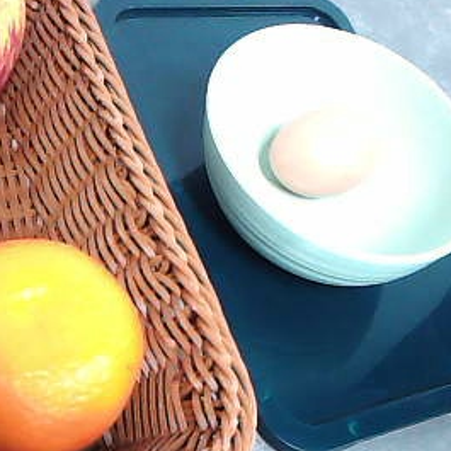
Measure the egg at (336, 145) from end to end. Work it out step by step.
Actual size ≈ 5.8 cm
Edges: (276, 176), (377, 126)
Apparent size = sqrt((377 - 276)^2 + (176 - 126)^2) = 113 px
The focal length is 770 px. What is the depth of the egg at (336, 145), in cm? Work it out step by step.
Distance = focal length * actual size / apparent size = 770 * 5.8 / 113 = 39.5 cm
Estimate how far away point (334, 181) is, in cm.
39.7
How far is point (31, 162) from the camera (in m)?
0.336
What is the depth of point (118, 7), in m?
0.422
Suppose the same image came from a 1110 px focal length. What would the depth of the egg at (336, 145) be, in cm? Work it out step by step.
Distance = focal length * actual size / apparent size = 1110 * 5.8 / 113 = 57.0 cm
